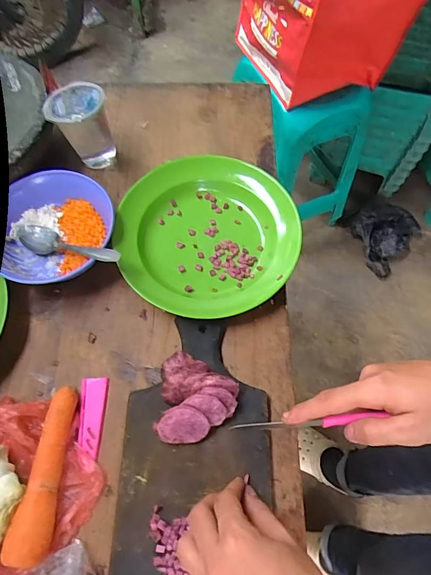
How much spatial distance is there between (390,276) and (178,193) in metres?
1.193

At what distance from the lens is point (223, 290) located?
1.474 feet

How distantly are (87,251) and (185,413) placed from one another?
21.1cm

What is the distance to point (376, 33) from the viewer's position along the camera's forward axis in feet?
2.989

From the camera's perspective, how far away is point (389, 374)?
317 millimetres

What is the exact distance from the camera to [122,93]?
24.85 inches

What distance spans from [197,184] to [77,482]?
367 mm

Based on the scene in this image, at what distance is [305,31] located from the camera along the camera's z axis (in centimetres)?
83.4

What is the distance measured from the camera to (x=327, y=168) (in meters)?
1.598

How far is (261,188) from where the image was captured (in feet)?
1.567

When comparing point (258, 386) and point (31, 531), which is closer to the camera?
point (31, 531)

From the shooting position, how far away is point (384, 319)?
4.515 feet

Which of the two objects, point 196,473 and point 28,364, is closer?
point 196,473

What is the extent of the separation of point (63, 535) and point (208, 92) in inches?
24.30

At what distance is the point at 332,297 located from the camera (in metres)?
1.416

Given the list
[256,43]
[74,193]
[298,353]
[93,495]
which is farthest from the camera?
[298,353]

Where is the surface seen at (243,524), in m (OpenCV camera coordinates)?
(0.020, 0.170, 0.277)

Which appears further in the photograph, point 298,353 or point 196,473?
point 298,353

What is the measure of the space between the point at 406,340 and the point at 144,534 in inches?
48.21

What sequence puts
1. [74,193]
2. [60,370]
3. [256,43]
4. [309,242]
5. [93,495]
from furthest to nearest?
1. [309,242]
2. [256,43]
3. [74,193]
4. [60,370]
5. [93,495]

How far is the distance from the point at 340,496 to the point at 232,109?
106.4 centimetres

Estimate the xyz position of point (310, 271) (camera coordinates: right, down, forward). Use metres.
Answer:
(0.356, -0.061, 1.449)

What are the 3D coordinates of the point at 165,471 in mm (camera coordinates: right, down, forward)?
(-47, 173, 363)
